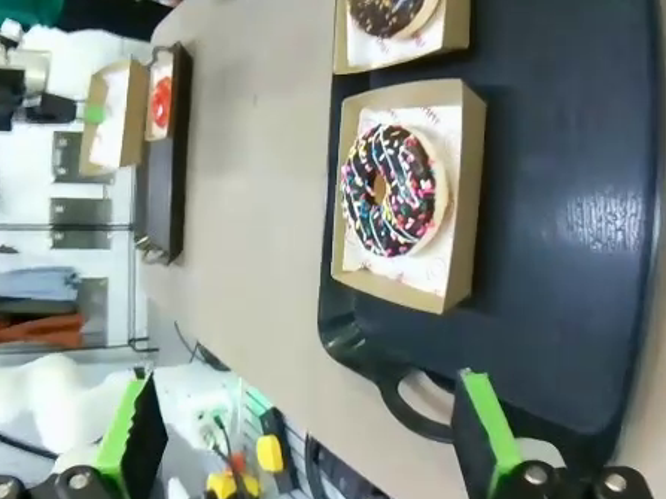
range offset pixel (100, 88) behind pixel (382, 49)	26.9 cm
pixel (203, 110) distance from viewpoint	78.9 cm
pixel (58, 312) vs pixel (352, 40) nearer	pixel (352, 40)
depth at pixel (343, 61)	42.1 cm
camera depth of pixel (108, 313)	431.0 cm
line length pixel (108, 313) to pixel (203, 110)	398.9 cm
